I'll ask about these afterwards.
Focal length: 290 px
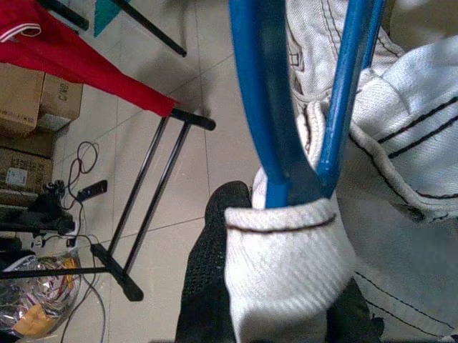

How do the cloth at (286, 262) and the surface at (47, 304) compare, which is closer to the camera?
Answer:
cloth at (286, 262)
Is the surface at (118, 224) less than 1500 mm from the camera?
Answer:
yes
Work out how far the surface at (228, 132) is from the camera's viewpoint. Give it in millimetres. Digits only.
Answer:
946
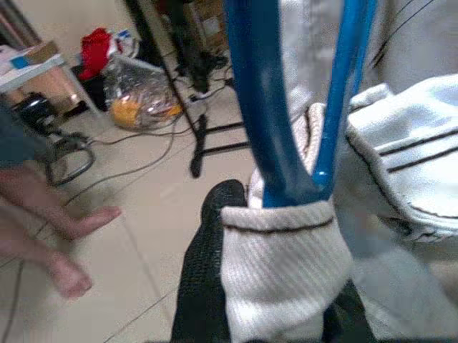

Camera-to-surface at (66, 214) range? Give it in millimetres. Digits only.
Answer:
1040
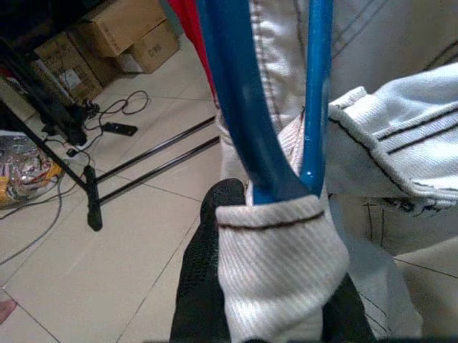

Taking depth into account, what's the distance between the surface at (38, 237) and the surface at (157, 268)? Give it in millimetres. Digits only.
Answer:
535
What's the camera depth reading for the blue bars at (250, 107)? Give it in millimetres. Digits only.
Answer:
56
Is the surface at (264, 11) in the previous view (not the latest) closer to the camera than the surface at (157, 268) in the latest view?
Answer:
yes
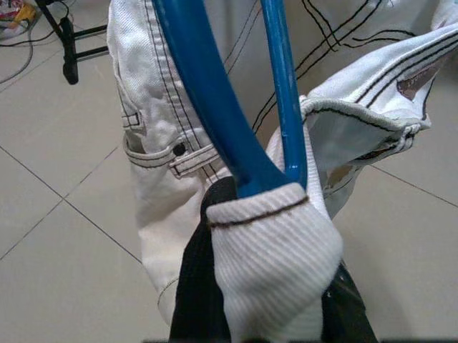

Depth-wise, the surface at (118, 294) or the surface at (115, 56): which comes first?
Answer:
surface at (115, 56)
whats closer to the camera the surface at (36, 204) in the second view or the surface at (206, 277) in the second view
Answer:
surface at (206, 277) in the second view
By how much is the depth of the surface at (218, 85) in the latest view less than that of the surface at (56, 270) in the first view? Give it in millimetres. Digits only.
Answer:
886
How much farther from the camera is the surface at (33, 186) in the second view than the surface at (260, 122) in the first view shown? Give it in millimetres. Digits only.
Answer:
883
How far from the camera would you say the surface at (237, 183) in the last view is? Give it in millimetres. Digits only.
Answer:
61
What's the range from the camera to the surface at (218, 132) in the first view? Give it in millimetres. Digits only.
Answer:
966
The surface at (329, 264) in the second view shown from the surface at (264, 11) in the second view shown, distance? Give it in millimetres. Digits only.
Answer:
51
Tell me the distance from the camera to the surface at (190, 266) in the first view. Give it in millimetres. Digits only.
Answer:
71
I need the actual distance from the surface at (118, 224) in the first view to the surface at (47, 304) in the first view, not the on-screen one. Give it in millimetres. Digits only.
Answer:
441
